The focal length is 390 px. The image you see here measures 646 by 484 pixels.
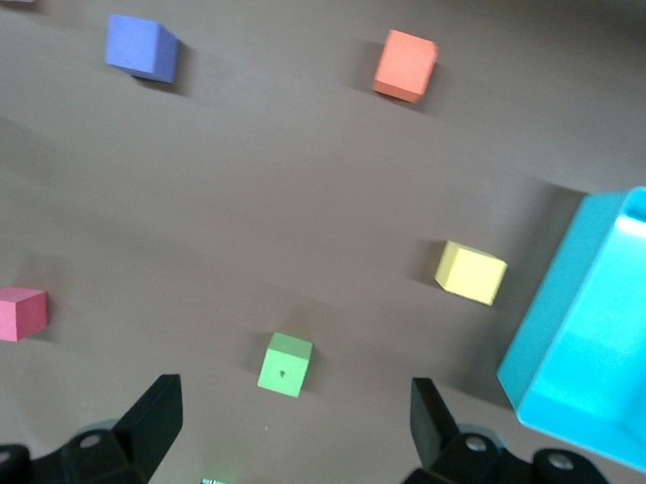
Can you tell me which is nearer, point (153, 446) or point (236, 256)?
point (153, 446)

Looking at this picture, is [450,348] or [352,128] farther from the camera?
[450,348]

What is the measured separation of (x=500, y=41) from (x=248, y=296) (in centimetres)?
50.2

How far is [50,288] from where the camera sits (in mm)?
611

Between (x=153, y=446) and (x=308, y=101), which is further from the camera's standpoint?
(x=308, y=101)

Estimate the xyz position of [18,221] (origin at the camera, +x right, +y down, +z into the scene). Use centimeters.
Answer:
(-47.3, -3.5, 59.6)

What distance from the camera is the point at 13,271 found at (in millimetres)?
611

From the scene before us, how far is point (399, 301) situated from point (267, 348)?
21.4 cm

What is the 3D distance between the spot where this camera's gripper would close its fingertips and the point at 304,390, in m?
0.482

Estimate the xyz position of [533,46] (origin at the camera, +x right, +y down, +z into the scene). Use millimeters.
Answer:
(277, -263, 516)

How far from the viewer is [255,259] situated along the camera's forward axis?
0.584 meters

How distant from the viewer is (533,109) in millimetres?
528

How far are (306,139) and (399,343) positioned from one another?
0.332 m

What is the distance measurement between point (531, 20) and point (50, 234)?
0.755 m

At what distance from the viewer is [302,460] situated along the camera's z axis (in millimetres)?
634

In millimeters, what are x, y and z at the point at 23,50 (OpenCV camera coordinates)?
(-432, -276, 555)

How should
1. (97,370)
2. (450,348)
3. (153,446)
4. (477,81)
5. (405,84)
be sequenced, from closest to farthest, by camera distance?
1. (153,446)
2. (405,84)
3. (477,81)
4. (450,348)
5. (97,370)

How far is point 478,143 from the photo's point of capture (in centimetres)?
54.0

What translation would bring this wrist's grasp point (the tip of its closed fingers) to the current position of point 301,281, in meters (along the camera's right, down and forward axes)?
(-0.025, -0.003, 0.422)

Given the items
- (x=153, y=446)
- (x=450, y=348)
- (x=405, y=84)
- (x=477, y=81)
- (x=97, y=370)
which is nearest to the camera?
(x=153, y=446)

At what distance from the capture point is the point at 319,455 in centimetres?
63.1

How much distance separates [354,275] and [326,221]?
9.1 cm

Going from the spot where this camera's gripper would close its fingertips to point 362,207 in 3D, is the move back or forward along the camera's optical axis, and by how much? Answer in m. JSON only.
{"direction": "forward", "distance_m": 0.399}

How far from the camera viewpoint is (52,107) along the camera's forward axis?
1.854ft

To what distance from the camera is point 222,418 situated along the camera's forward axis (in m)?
0.630

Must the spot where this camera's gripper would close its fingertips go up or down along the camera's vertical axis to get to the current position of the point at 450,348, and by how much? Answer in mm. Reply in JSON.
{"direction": "down", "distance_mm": 99}

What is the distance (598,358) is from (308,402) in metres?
0.444
